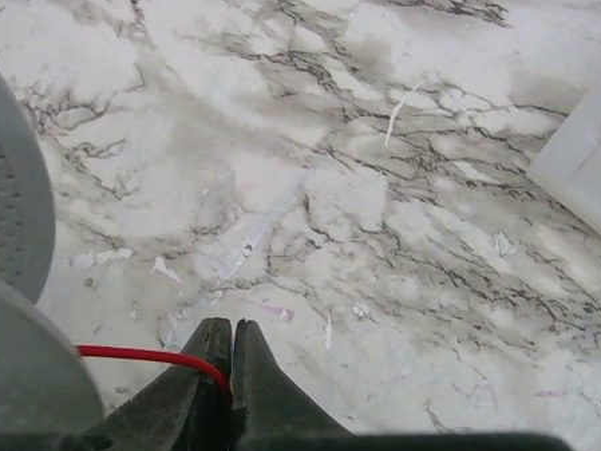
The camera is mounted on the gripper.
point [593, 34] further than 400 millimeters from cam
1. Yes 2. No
2
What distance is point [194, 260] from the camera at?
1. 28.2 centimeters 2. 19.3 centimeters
1
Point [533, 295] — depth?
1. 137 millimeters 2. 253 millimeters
2
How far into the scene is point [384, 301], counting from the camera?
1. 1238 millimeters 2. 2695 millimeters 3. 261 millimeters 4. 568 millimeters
3
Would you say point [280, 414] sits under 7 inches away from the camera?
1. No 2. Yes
2
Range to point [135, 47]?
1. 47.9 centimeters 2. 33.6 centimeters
2
